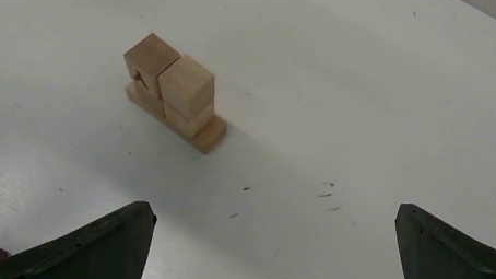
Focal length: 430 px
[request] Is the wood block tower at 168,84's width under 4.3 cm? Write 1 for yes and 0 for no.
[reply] 0
